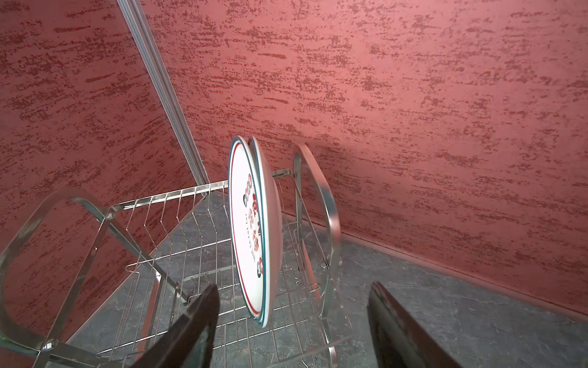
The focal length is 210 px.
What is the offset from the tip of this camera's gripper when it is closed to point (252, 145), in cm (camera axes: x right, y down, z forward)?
(-3.6, -8.1, 11.0)

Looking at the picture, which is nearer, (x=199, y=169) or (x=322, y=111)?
(x=322, y=111)

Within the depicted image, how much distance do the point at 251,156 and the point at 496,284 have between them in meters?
0.708

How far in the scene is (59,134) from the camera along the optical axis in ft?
1.422

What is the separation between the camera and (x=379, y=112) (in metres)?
0.400

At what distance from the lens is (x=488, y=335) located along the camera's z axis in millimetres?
457

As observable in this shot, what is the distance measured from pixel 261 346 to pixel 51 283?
500 millimetres

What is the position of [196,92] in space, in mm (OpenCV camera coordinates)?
(-263, -225, 579)

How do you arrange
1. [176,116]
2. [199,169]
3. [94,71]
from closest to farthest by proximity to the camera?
[94,71]
[176,116]
[199,169]

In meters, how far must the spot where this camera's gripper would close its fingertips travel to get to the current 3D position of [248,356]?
0.484

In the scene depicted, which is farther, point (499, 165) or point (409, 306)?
point (409, 306)

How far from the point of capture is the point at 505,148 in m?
0.353

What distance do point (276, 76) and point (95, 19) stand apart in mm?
408

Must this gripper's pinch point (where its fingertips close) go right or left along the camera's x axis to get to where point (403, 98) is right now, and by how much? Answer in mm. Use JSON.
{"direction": "right", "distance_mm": 203}

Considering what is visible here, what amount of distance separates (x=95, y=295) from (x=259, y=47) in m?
0.737

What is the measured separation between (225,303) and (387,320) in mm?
560

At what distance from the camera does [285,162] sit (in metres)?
0.594

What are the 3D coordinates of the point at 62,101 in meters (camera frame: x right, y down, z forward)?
(-0.471, -0.148, 0.425)

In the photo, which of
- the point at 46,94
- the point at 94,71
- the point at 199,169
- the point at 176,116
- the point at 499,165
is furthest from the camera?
the point at 199,169

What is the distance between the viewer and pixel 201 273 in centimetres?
58.6

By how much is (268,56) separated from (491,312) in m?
0.745

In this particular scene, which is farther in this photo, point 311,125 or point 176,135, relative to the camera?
point 176,135

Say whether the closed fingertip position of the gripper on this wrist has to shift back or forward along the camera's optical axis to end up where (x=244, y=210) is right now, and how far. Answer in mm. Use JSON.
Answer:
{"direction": "forward", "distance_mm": 175}

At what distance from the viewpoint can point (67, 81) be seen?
42.6 cm

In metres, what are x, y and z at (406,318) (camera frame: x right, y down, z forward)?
(0.039, 0.044, 0.070)

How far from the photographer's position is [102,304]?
0.548 m

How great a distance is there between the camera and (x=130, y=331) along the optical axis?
0.496 meters
